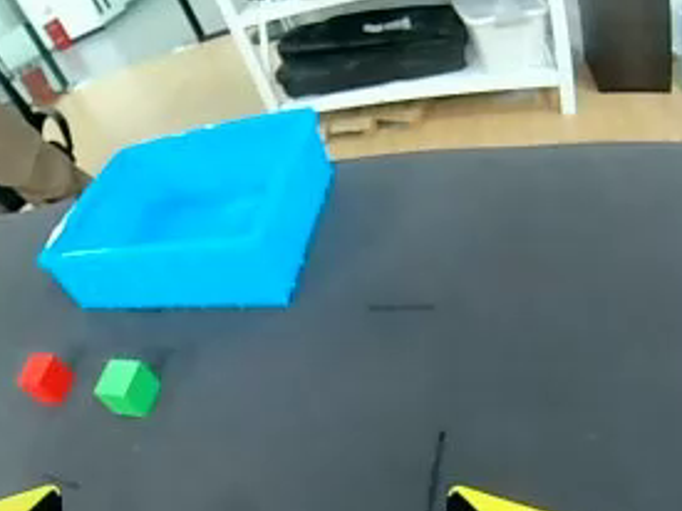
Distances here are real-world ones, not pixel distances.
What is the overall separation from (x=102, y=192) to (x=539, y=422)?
43.2cm

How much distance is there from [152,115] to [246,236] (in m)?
2.693

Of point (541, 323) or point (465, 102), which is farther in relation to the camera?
point (465, 102)

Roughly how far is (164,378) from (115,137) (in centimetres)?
266.4

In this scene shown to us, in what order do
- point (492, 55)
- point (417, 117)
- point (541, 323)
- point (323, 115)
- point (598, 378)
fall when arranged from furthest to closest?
1. point (323, 115)
2. point (417, 117)
3. point (492, 55)
4. point (541, 323)
5. point (598, 378)

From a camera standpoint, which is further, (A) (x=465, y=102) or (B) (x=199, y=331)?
(A) (x=465, y=102)

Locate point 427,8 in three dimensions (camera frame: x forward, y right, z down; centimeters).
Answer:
(183.6, 35.1, -94.4)

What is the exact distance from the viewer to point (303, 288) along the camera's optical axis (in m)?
0.390

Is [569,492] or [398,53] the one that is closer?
[569,492]

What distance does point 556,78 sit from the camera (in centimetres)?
163.2

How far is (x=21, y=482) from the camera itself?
32.3 cm

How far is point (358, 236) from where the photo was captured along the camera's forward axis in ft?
1.363

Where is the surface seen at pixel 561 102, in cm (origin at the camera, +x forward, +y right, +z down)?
(168.9, 78.4, -54.8)

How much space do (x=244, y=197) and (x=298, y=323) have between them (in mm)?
179

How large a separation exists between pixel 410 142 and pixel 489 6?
0.587m

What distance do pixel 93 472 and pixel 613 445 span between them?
0.336m

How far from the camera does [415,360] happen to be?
12.54 inches

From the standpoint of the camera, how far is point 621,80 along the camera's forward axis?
1664 millimetres

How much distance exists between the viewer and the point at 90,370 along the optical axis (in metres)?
0.394

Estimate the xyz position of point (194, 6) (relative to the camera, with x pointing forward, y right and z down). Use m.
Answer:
(3.369, -0.981, -1.818)

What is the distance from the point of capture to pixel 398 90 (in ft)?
5.985

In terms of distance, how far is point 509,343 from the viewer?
0.307m

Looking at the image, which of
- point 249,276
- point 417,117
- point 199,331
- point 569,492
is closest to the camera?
point 569,492
